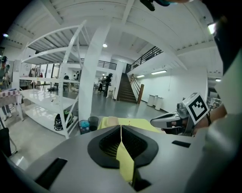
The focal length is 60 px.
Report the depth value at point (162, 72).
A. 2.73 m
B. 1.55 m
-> A
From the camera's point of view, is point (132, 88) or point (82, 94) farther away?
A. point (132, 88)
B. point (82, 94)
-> A
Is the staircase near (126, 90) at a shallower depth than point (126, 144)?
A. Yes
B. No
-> B
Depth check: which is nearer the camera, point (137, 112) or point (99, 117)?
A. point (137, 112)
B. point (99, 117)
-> B
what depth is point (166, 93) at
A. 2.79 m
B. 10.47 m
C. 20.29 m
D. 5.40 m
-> A
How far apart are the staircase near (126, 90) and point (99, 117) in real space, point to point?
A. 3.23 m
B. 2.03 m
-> A
